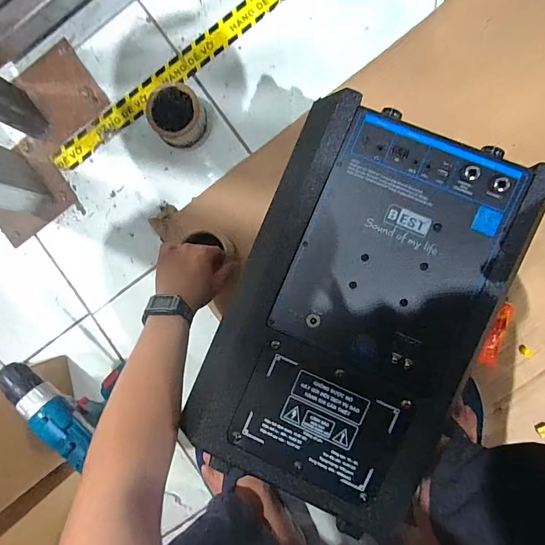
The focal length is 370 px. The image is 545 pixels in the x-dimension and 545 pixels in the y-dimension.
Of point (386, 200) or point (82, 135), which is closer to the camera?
point (386, 200)

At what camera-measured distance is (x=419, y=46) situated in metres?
0.612

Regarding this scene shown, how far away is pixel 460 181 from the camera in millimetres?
313

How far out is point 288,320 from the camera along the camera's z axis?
0.332 m

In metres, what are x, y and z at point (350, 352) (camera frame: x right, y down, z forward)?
(0.068, 0.070, 0.326)

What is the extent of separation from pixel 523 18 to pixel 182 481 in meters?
0.960

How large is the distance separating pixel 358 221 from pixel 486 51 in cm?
50.1

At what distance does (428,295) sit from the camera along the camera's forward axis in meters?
0.317

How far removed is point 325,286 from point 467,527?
0.405 meters

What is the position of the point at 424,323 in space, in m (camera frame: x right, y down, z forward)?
(0.130, 0.043, 0.320)

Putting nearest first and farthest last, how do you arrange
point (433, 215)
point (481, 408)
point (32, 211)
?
point (433, 215)
point (481, 408)
point (32, 211)

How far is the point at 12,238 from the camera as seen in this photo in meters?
0.679

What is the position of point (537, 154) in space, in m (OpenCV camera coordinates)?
(0.417, -0.186, 0.588)

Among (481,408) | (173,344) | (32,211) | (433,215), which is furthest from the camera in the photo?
(32,211)

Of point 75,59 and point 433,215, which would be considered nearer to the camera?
point 433,215

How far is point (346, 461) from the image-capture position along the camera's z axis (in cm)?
32.9

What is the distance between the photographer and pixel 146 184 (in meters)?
0.665

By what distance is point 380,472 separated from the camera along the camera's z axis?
12.82 inches

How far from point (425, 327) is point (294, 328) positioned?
0.366 feet

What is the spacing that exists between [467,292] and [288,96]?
1.565 feet

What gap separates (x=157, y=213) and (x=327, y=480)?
0.506 metres

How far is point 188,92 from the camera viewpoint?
615mm
